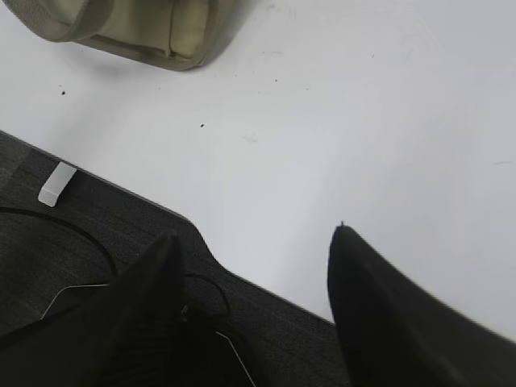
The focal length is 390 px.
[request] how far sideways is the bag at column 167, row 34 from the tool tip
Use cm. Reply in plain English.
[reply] That's 7.5 cm left.
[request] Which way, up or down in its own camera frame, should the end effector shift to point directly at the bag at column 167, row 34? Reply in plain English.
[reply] It's up.
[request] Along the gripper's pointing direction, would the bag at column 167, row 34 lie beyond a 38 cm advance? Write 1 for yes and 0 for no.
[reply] 0
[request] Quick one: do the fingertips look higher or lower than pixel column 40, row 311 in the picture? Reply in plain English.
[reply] The fingertips are higher in the picture.
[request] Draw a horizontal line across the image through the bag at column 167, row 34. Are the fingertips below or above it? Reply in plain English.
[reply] In the image, the fingertips are below the bag at column 167, row 34.
